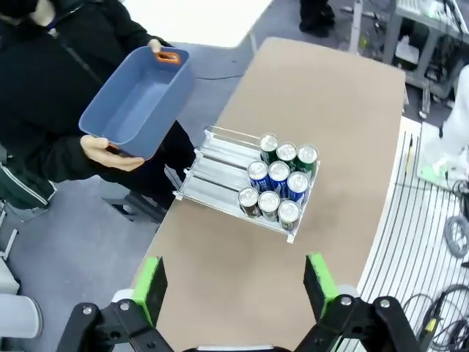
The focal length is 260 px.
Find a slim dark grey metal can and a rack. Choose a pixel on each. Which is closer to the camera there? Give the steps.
Slim dark grey metal can: at (289, 209), depth: about 60.2 cm
Rack: at (217, 175), depth: about 80.8 cm
Depths: 60.2 < 80.8
Closer: slim dark grey metal can
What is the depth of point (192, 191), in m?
0.81
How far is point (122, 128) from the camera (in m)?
0.62
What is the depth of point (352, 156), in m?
0.75
